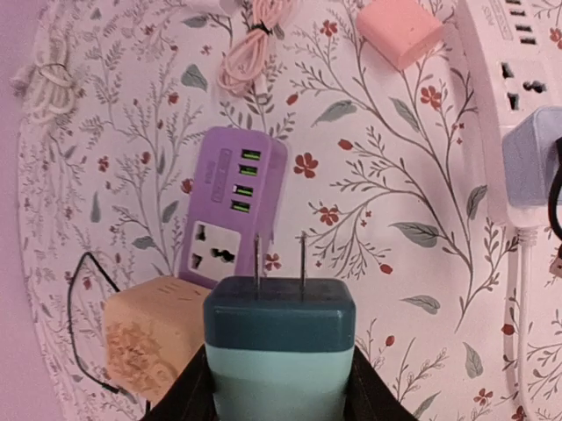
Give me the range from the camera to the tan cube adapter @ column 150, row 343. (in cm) 12.3 cm or so.
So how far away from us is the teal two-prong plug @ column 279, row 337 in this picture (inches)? 2.8 in, roughly.
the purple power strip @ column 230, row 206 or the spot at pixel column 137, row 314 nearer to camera The spot at pixel column 137, row 314.
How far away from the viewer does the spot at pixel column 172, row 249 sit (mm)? The camera is 228 mm from the spot at pixel column 172, row 249.
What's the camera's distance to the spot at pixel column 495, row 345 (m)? The depth is 0.150 m.
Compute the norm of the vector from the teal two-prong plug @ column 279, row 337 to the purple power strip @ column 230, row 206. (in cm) My estimate is 11.6 cm.
